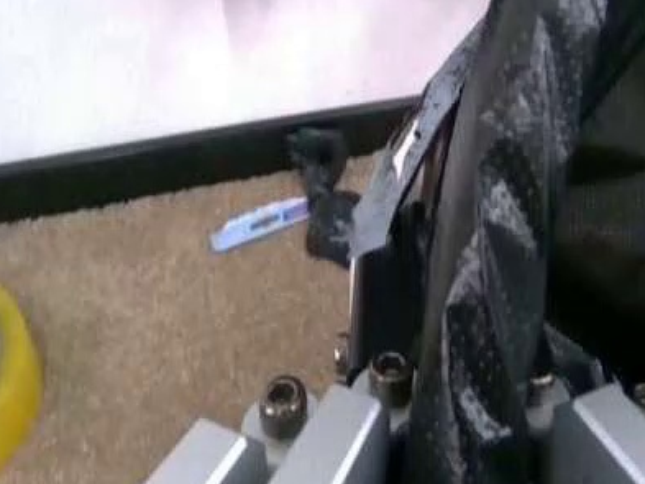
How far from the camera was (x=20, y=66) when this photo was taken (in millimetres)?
449

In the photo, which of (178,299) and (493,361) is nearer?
(493,361)

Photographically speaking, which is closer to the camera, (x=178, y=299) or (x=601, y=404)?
(x=601, y=404)

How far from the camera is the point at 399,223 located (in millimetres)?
134

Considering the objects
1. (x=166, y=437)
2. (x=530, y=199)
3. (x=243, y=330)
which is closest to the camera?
(x=530, y=199)

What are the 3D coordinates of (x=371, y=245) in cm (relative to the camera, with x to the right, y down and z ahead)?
(1.3, 0.1, 13.0)

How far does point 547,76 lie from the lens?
79 mm

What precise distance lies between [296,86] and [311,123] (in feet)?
0.13

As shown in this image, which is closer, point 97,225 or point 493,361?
point 493,361

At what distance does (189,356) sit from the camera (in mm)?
471

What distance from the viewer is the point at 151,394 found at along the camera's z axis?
0.45m

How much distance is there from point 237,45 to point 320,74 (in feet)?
0.29

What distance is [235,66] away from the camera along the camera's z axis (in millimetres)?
505

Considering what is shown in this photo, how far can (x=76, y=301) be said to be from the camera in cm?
49.0

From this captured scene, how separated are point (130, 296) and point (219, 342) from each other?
88 millimetres

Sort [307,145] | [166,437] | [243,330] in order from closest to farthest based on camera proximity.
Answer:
[166,437]
[243,330]
[307,145]

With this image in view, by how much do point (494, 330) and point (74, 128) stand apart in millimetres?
490

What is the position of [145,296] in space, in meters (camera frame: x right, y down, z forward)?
(-0.157, 0.037, 0.498)

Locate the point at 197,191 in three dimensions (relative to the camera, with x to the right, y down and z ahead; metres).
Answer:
(-0.126, -0.039, 0.565)

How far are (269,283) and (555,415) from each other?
17.30 inches

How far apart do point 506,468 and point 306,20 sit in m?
0.46

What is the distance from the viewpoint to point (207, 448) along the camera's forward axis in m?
0.08

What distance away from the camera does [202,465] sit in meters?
0.08
